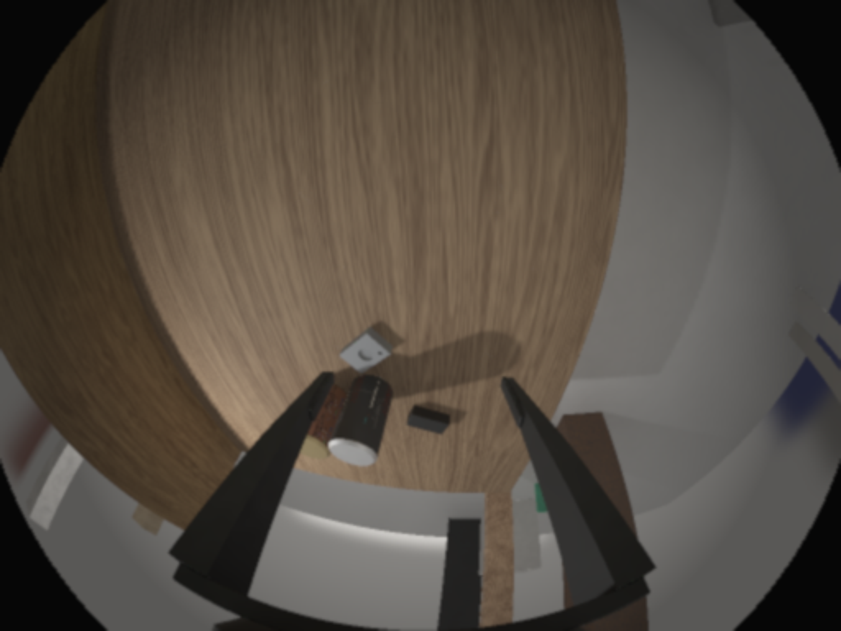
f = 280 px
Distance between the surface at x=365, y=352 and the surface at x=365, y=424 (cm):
9.5 centimetres
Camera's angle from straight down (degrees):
34°
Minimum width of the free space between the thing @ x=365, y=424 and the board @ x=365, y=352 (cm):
1.2 centimetres
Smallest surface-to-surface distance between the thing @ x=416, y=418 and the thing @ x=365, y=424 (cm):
3.8 centimetres
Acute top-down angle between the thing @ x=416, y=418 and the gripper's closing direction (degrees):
17°
